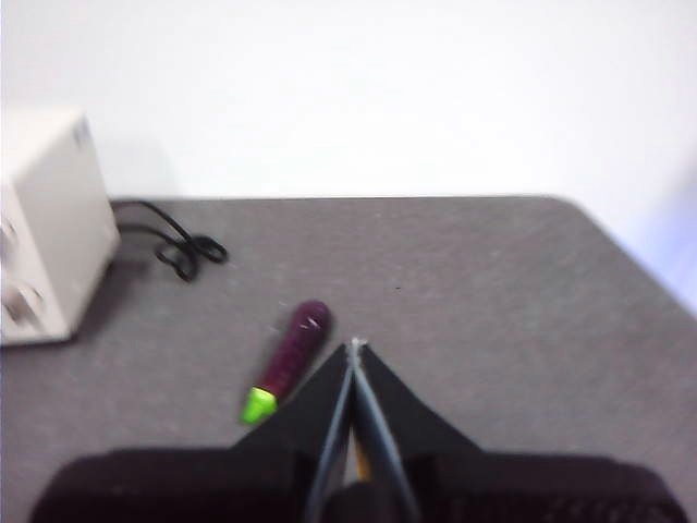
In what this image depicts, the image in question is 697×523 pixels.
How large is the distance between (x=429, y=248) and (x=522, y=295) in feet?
0.510

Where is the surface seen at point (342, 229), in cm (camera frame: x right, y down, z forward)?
(-2.4, -5.0, 78.4)

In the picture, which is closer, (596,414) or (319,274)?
(596,414)

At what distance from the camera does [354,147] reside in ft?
2.769

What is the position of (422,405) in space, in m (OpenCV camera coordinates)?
(0.012, 0.028, 0.093)

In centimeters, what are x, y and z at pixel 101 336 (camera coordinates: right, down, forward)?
(-28.9, 8.6, 55.8)

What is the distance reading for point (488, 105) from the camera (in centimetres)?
82.5

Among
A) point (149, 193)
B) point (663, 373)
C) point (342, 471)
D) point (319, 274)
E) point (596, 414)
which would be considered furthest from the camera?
point (149, 193)

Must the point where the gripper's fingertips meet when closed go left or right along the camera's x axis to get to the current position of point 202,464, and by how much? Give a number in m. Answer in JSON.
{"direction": "left", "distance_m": 0.017}

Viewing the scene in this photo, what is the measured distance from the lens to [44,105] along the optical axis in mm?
749

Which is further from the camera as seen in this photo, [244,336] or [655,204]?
[655,204]

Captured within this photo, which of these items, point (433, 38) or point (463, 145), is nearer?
point (433, 38)

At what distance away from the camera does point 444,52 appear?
30.39 inches

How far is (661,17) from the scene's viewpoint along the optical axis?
0.762m

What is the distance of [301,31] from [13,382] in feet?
1.925

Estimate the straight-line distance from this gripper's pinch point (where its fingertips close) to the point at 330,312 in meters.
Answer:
0.476

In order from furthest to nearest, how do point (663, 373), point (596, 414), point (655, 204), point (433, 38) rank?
point (655, 204) > point (433, 38) > point (663, 373) > point (596, 414)

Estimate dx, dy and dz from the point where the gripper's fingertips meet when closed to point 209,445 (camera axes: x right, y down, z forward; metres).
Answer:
(-0.133, 0.140, 0.310)

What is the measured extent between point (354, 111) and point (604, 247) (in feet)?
1.476

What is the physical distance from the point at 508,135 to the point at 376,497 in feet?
2.788

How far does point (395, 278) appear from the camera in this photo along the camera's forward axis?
0.672 m

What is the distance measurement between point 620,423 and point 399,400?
1.549 ft

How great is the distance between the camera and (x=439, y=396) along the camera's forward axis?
50.0 cm

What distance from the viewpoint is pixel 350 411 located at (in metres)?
0.117

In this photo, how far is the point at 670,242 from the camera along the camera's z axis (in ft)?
3.348

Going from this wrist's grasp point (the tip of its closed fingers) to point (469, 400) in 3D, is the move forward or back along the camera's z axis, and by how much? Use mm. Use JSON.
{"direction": "forward", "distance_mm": 362}

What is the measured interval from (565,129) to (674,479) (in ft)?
2.011
